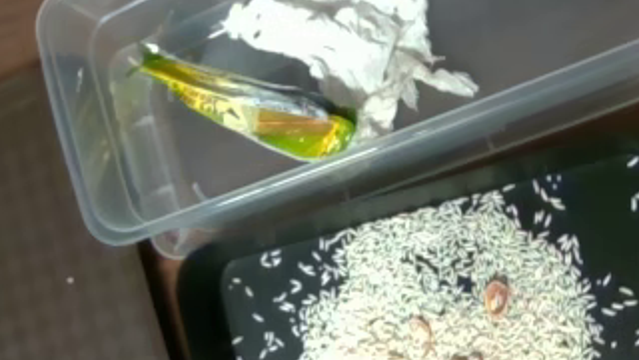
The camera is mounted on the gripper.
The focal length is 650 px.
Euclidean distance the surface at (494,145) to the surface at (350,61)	9.1 centimetres
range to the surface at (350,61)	35.4 centimetres
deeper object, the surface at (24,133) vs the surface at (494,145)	the surface at (24,133)
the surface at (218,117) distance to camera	37.7 centimetres
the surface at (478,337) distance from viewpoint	34.8 centimetres
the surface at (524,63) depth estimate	35.9 centimetres
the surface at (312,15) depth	35.6 centimetres
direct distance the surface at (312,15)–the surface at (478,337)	19.5 centimetres
